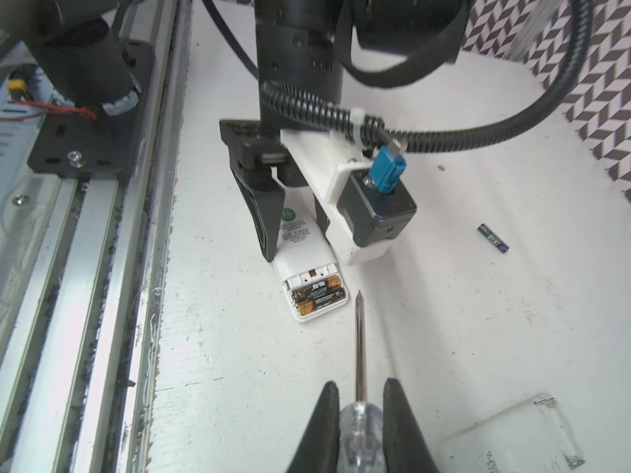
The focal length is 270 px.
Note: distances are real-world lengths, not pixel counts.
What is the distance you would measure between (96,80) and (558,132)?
27.69 inches

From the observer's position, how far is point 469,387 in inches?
8.39

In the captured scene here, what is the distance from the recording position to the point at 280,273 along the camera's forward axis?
240 mm

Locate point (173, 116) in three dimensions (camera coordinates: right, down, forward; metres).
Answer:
(-0.153, -0.124, 0.329)

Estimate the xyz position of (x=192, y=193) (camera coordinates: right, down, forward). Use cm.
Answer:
(-11.7, -3.8, 28.2)

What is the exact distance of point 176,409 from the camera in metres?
0.191

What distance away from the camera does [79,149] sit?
276 millimetres

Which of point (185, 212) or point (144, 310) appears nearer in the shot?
point (144, 310)

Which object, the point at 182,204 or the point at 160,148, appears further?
the point at 160,148

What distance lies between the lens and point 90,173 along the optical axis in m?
0.270

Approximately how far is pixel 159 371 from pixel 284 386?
8.9cm

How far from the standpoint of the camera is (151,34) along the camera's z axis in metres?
0.386

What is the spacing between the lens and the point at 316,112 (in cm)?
14.0

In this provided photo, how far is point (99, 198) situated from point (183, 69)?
0.196 meters

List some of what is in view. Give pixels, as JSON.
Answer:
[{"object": "screwdriver", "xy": [361, 348]}]

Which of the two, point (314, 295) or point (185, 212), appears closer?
point (314, 295)

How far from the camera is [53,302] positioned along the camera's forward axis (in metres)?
0.221

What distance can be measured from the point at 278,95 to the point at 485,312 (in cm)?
26.6
